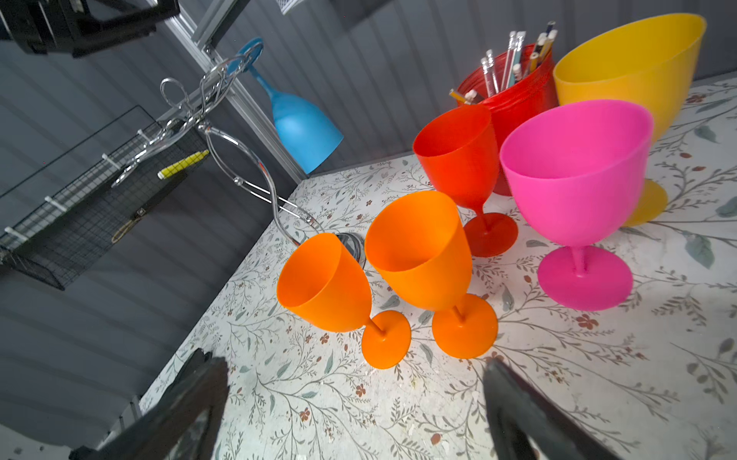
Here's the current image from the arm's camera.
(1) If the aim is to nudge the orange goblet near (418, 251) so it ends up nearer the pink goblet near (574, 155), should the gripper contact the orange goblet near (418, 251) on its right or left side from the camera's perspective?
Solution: left
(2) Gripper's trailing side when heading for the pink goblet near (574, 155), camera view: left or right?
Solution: left
